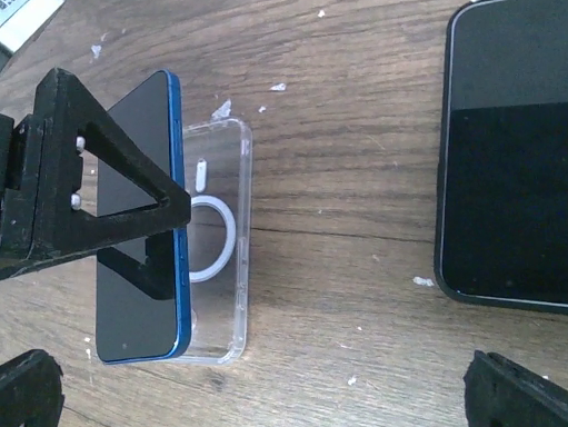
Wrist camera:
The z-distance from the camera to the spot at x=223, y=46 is 308 mm.
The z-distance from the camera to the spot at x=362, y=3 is 268 mm.
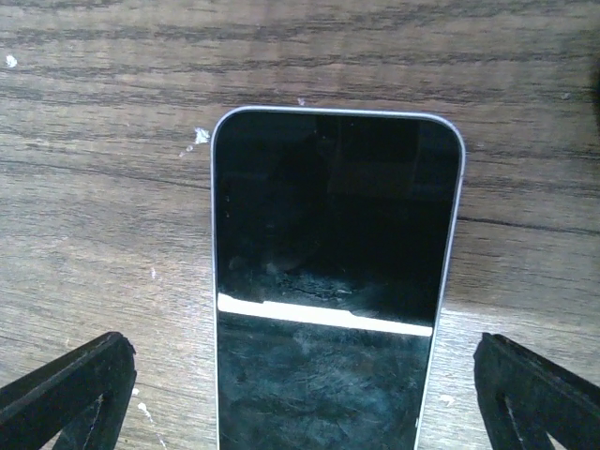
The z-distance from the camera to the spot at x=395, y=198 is 103 mm.
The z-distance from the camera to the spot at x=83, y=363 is 74 mm.
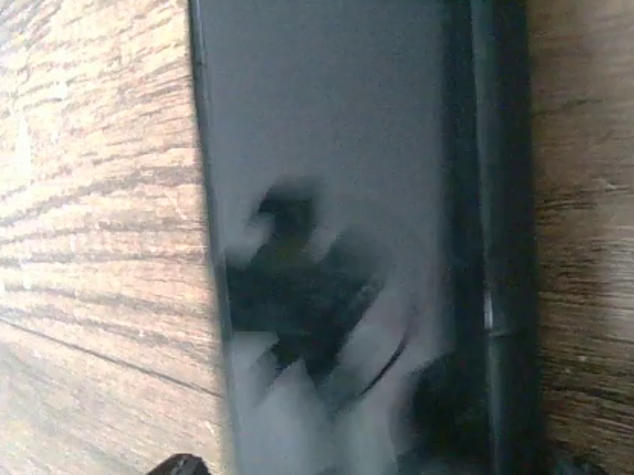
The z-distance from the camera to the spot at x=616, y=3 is 81 mm.
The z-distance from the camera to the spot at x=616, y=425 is 86 mm.
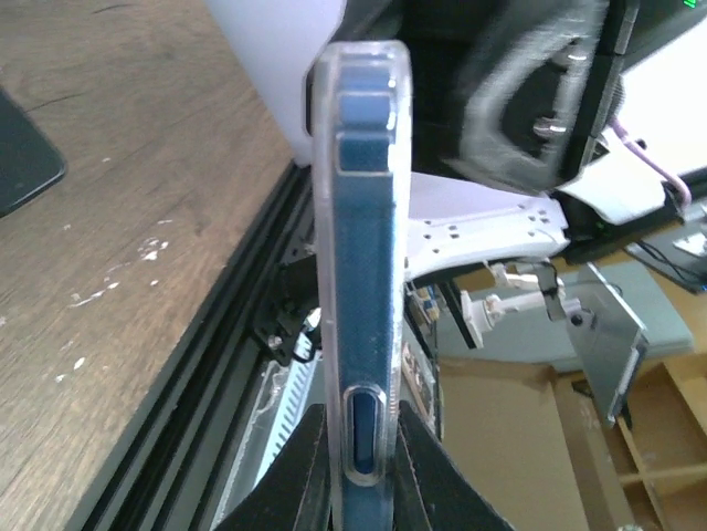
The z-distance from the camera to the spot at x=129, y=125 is 392 mm.
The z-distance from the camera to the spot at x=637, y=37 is 205 mm.
